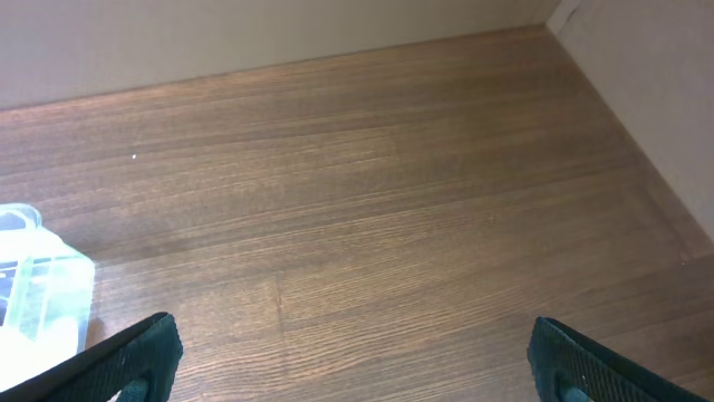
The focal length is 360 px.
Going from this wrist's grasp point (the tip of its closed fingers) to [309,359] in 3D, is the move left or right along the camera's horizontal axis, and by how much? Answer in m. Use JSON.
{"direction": "left", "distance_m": 0.040}

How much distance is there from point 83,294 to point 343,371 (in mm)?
253

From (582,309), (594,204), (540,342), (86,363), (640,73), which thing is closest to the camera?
(86,363)

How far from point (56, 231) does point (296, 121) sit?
0.279 meters

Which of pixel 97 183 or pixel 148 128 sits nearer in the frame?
pixel 97 183

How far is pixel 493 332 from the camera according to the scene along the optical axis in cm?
34.9

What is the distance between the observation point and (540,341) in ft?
0.295

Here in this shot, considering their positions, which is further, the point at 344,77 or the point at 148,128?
the point at 344,77

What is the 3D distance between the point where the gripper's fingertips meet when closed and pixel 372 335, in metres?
0.264

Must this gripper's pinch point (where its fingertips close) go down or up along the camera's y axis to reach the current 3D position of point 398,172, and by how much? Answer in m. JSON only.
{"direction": "up", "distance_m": 0.067}

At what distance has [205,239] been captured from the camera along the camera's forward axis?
0.373 meters

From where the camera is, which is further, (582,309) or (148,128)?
(148,128)

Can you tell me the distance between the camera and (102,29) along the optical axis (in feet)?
1.245

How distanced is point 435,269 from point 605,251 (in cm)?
19.4

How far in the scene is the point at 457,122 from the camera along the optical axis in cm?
46.3

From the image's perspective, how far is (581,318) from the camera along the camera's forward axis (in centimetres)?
36.0

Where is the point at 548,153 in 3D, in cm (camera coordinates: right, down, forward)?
(24.4, -5.8, 45.0)

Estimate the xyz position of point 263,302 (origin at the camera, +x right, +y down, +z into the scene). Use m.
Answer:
(-0.087, 0.098, 0.348)

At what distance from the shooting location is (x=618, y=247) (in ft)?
1.308

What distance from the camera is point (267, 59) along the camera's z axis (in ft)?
1.562

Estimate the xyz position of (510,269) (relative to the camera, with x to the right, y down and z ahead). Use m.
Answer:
(0.165, 0.073, 0.378)

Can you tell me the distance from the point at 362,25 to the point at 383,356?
39.7cm

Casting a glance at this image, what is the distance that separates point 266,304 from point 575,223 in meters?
0.349

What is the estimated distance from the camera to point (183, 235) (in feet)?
1.224

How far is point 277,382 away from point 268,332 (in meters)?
0.044

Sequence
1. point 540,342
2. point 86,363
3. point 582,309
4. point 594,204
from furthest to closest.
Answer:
point 594,204, point 582,309, point 540,342, point 86,363

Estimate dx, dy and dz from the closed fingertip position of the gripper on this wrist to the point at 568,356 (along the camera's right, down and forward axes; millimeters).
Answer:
(47, -1, -17)
